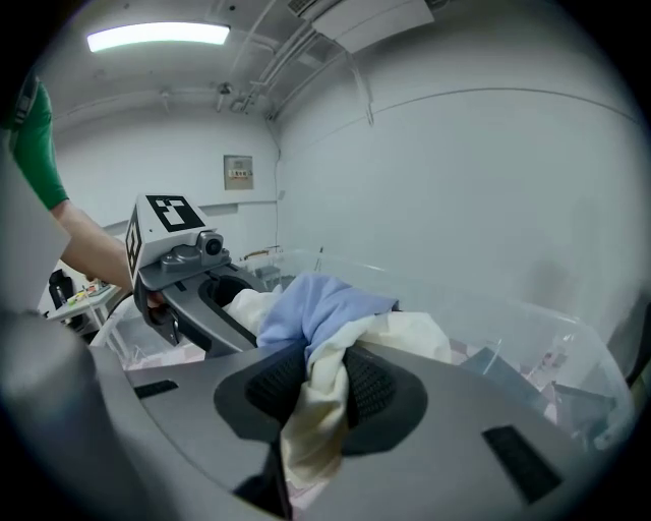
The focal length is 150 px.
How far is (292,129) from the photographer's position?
1.848m

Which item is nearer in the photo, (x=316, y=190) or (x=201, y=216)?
(x=201, y=216)

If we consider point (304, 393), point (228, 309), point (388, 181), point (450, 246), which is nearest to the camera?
point (304, 393)

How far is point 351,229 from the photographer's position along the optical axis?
1.582m

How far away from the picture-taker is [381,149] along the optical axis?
1113 mm

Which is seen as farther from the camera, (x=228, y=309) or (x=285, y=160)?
(x=285, y=160)

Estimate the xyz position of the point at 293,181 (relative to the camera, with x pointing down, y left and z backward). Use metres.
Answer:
(-1.228, 0.462, -2.104)

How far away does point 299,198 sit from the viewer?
2095 mm

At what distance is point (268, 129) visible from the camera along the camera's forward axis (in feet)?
6.602

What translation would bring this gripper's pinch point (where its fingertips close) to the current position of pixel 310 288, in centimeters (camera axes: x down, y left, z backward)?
(-3.5, 0.3, -0.4)

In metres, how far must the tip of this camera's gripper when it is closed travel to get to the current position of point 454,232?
1.255

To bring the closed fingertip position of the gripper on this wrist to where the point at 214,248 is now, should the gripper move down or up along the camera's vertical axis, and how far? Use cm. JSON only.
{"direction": "up", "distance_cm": 6.9}

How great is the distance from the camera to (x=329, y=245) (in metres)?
1.881

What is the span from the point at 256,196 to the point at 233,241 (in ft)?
2.657

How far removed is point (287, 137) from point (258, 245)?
6.001 feet

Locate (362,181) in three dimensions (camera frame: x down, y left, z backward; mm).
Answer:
(-790, -365, -1346)

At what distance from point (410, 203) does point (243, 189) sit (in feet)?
7.468

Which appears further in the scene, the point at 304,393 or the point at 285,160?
the point at 285,160

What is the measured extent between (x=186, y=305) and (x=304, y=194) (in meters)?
2.152

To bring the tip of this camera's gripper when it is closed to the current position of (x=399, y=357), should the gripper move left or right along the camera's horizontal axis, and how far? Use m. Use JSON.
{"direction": "right", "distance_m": 0.046}

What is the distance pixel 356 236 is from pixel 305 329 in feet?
5.029

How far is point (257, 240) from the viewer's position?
2.472m

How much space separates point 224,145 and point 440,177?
8.875 feet

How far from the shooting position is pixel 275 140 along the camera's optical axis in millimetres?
2148

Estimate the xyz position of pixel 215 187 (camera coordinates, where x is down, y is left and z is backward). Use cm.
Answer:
(-110.0, 157.3, -180.4)

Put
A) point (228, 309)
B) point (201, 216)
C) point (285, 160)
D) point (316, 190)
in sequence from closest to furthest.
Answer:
point (228, 309)
point (201, 216)
point (316, 190)
point (285, 160)

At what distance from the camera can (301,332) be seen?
0.103 meters
